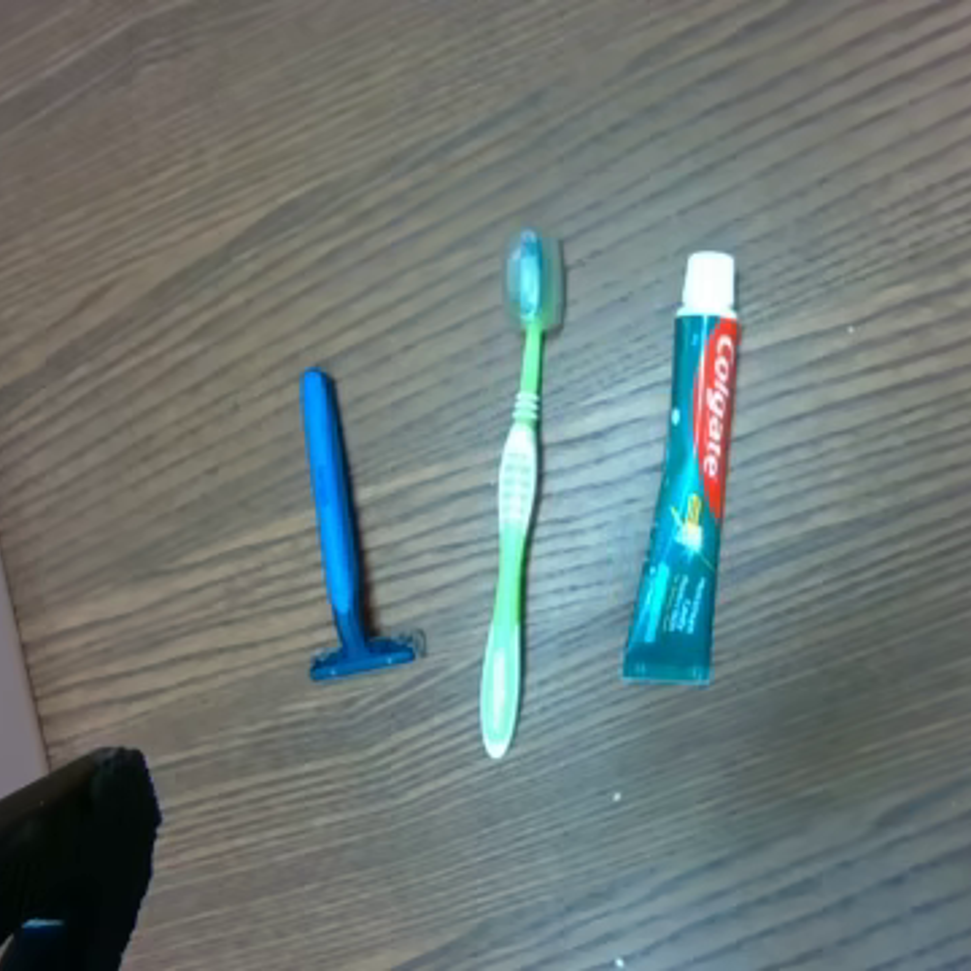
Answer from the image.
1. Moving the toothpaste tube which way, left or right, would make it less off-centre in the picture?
left
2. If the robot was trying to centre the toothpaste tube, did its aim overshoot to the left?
yes
